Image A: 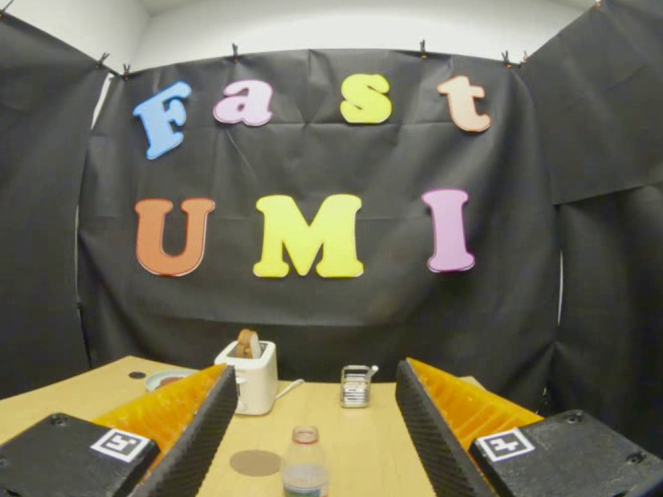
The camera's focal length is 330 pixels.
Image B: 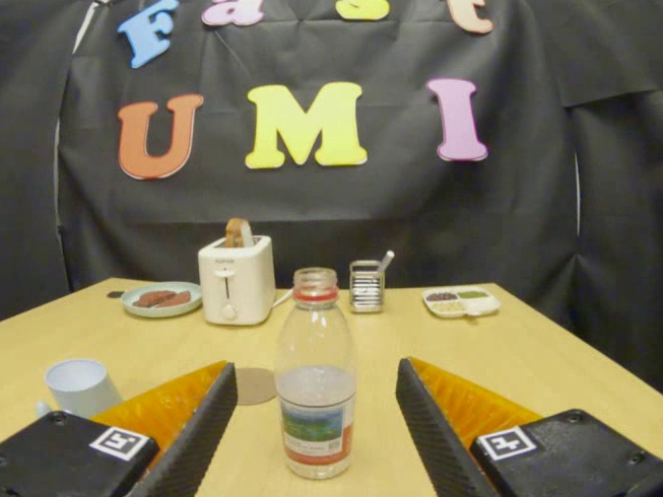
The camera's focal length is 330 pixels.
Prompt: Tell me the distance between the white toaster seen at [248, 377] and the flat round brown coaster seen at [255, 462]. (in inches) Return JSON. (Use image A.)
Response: {"result_in": 9.1}

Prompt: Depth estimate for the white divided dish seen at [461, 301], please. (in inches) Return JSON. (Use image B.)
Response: {"result_in": 24.8}

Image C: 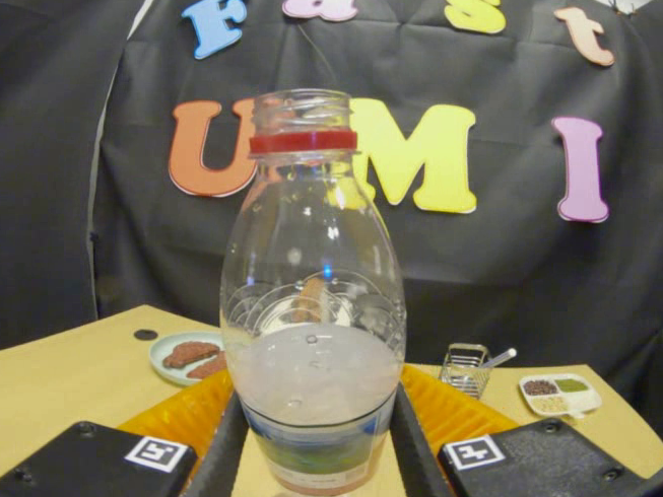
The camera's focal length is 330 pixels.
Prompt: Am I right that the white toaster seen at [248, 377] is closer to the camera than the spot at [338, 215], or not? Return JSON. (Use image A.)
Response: {"result": true}

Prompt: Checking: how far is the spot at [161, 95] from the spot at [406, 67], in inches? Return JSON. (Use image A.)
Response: {"result_in": 44.1}

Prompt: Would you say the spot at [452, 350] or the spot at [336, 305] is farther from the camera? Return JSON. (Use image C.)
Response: {"result": "spot at [452, 350]"}

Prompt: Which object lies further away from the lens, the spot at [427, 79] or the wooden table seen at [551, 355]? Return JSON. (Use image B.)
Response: {"result": "spot at [427, 79]"}

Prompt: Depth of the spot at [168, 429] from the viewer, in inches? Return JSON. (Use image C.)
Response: {"result_in": 3.2}

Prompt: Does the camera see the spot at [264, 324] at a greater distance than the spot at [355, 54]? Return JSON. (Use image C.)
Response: {"result": false}

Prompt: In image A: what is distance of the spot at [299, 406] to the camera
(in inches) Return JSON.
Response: {"result_in": 28.1}

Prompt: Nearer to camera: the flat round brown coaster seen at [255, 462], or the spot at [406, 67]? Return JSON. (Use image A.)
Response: {"result": "flat round brown coaster seen at [255, 462]"}

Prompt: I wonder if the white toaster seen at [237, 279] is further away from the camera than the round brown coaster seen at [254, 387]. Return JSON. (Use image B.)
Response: {"result": true}

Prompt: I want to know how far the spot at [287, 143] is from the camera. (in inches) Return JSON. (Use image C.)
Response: {"result_in": 3.4}

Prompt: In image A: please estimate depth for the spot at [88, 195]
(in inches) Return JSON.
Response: {"result_in": 43.7}

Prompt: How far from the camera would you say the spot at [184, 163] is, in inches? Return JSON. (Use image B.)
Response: {"result_in": 35.7}

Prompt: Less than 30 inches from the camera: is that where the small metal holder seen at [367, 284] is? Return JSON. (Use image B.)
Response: {"result": true}

